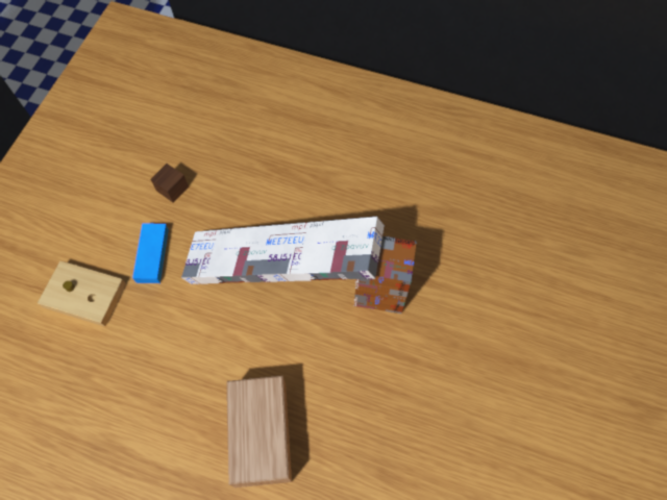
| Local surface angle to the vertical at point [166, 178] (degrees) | 90 degrees |
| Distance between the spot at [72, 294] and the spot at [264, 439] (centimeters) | 25 cm |
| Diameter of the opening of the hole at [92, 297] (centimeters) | 1 cm |
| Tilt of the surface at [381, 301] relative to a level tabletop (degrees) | 90 degrees |
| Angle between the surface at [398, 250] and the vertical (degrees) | 90 degrees |
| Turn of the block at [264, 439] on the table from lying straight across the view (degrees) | 85 degrees |
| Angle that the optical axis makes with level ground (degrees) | 65 degrees |
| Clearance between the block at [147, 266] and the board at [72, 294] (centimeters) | 1 cm |
